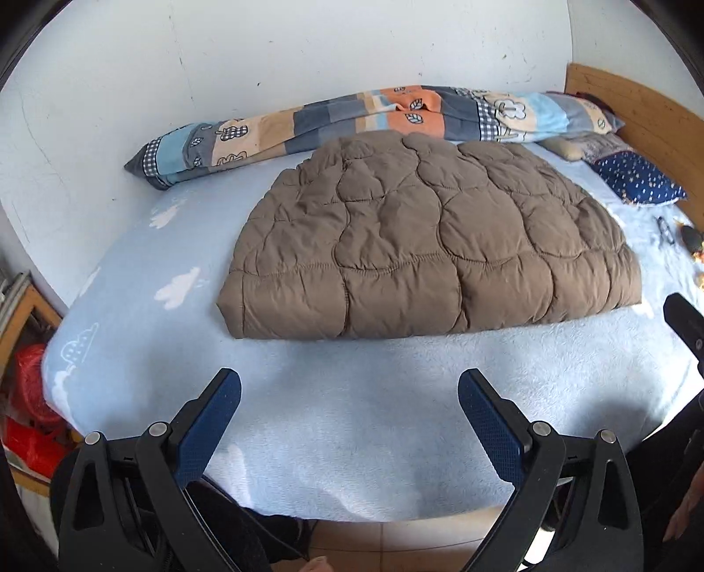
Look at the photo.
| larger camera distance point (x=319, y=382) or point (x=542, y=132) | point (x=542, y=132) |
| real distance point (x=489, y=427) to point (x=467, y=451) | 0.160m |
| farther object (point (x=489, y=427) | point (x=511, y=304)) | point (x=511, y=304) |
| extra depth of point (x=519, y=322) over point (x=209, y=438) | 0.155m |
